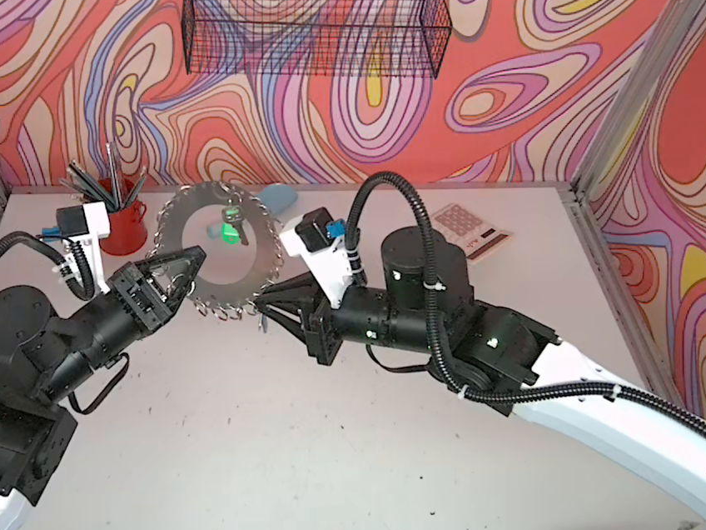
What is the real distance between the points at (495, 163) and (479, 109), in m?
0.146
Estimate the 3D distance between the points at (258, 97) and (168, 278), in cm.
61.4
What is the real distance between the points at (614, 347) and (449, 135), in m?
0.481
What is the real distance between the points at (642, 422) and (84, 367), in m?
0.459
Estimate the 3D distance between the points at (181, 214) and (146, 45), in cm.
52.0
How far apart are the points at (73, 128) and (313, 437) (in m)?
0.721
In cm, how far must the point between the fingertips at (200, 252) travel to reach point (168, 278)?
4.4
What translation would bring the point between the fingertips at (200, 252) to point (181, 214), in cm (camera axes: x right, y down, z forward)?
-2.2, -4.0, 1.2
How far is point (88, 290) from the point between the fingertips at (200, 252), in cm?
12.7
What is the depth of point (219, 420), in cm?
92.2
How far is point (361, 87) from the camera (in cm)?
112.4
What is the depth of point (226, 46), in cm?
105.8
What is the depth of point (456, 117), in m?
1.172
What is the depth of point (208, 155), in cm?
122.0
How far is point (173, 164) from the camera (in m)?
1.244
